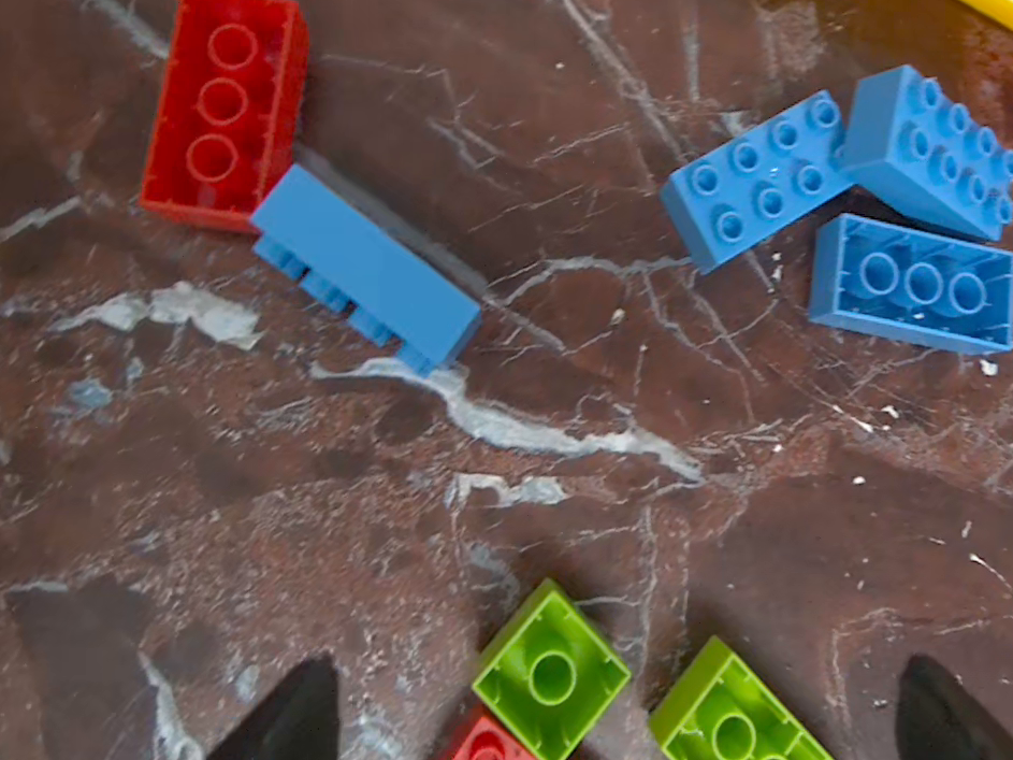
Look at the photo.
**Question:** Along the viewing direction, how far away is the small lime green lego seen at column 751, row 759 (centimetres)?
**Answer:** 21.0cm, roughly.

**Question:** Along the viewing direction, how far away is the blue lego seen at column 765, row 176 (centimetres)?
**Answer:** 24.0cm, roughly.

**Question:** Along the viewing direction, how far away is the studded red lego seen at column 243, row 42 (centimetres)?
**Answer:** 21.6cm, roughly.

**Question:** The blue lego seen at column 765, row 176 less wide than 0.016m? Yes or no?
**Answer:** No.

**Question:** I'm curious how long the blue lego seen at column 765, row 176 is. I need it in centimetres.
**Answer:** 6.5cm end to end.

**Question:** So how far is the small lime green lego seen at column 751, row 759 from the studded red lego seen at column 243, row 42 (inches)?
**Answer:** Close to 9.7in.

